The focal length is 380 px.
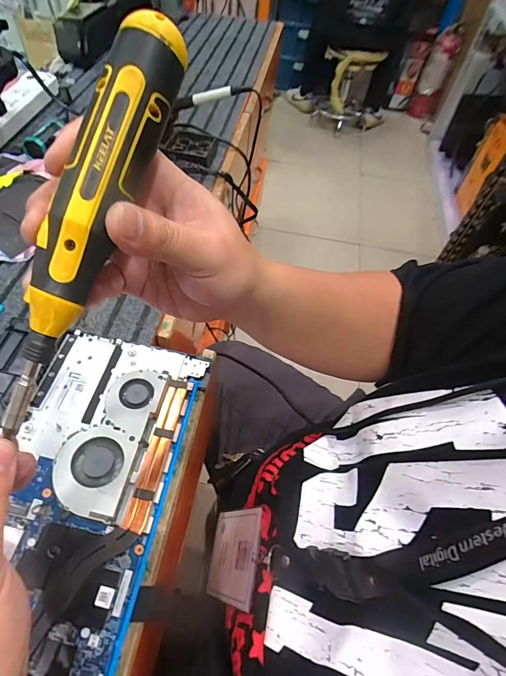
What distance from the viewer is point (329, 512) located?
0.343 meters

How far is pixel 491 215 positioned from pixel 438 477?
1417 mm

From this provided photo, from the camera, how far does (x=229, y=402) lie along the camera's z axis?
1.955 ft

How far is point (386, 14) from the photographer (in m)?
2.113

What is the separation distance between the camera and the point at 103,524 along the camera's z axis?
12.00 inches

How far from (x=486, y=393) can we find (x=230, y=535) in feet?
1.063

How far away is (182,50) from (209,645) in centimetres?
55.6

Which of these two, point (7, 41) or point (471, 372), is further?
point (7, 41)

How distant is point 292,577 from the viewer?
0.323 metres

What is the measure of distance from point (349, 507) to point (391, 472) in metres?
0.062

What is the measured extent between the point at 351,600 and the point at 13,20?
8.199 ft

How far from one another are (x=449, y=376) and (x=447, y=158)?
246.0 cm

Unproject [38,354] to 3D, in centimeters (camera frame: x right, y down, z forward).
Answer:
(-11.1, 0.9, 18.5)

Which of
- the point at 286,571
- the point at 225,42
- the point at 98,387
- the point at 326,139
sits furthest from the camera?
the point at 326,139

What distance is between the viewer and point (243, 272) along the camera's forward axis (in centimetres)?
24.4

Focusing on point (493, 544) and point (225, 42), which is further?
point (225, 42)

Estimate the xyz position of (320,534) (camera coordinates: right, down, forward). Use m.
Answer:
(0.059, 0.176, 0.336)

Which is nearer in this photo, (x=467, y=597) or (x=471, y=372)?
(x=467, y=597)

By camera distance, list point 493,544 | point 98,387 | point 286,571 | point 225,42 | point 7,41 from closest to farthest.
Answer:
point 493,544
point 286,571
point 98,387
point 225,42
point 7,41

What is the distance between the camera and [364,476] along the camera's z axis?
0.313 meters

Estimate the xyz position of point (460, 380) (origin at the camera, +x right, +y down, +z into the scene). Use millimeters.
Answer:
(147, 31, 282)

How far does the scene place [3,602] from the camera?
157 mm

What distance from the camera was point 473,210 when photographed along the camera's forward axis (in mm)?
1479
